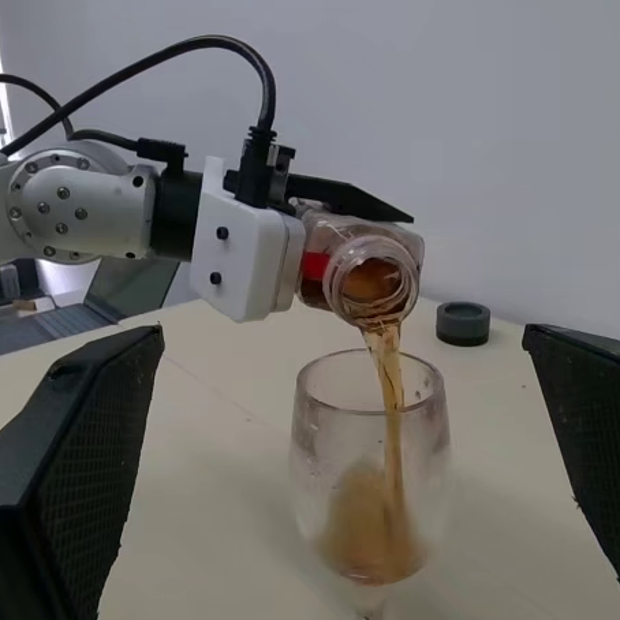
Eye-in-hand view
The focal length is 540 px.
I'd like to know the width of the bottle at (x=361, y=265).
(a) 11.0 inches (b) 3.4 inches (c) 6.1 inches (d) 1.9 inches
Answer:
(d)
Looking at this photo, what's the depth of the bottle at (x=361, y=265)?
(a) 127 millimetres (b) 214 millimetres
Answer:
(b)
